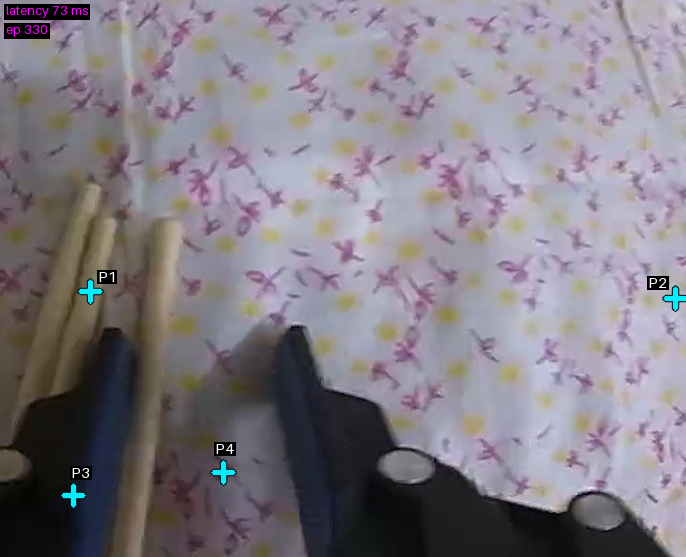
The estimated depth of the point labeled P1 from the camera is 12.5 centimeters.
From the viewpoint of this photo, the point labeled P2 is 15.6 centimeters away.
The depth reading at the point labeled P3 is 7.6 centimeters.
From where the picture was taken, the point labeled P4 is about 12.5 centimeters away.
